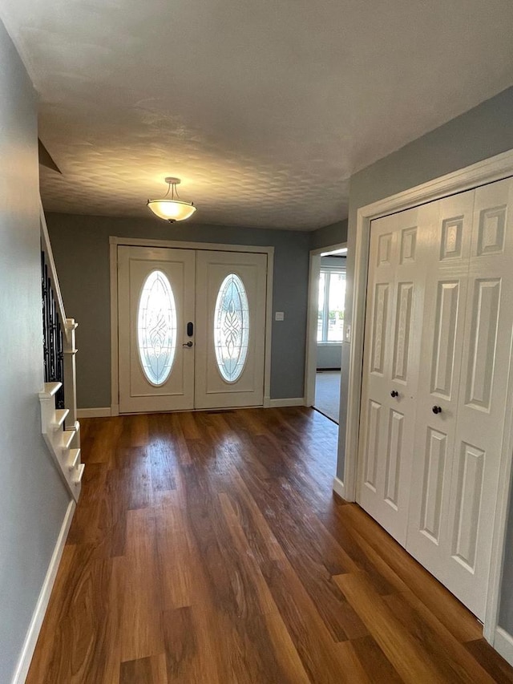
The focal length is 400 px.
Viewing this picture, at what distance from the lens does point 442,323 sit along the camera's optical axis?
7.00 feet

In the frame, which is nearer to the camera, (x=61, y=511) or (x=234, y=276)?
(x=61, y=511)

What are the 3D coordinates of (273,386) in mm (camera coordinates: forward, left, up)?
(5562, -237, -617)

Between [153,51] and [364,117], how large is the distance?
1.05 metres

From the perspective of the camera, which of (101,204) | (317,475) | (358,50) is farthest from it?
(101,204)

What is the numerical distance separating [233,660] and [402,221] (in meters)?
2.39

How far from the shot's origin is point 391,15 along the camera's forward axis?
1.29m

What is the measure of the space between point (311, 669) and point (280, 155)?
2.68 metres

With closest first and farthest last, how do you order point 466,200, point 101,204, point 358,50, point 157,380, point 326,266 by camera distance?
point 358,50 < point 466,200 < point 101,204 < point 157,380 < point 326,266

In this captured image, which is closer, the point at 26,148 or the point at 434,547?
the point at 26,148

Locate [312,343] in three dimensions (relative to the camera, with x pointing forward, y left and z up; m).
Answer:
(5.58, -0.77, -0.02)

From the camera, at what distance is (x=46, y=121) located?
85.4 inches

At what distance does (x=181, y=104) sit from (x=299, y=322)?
3.85 meters

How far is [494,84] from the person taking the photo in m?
1.67

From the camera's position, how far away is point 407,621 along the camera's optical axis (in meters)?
1.91

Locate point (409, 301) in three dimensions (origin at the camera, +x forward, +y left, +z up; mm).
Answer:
(2396, -909, 237)

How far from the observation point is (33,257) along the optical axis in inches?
72.4

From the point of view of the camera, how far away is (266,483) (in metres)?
3.26

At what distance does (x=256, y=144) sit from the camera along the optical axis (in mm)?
2414

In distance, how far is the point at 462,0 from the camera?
47.8 inches

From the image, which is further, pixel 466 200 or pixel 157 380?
pixel 157 380

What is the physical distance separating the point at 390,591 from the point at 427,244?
1.85m

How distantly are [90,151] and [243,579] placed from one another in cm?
271
